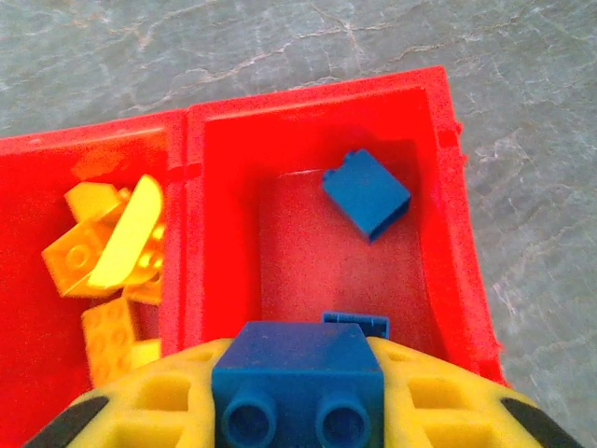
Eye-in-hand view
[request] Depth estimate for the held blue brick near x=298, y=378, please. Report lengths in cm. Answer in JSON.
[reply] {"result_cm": 6.5}
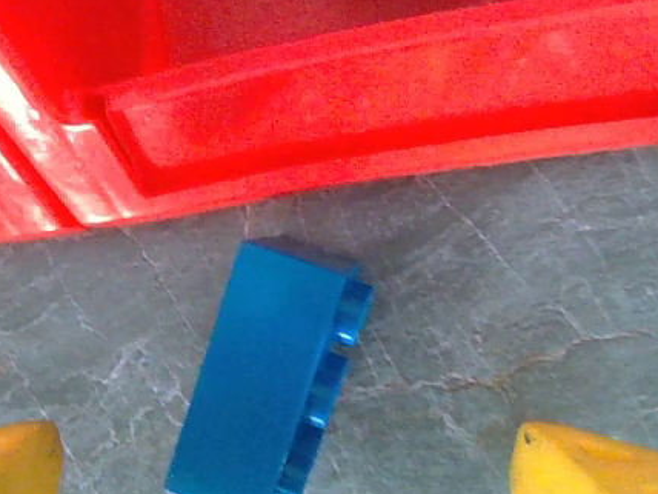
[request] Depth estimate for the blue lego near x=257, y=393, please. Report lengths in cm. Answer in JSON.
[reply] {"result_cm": 10.4}
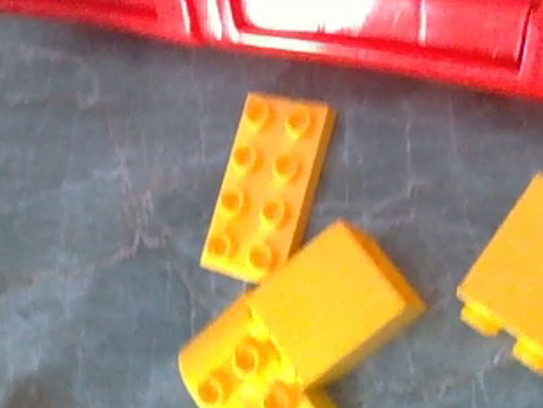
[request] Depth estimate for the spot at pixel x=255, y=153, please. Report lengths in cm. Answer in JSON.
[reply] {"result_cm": 23.7}
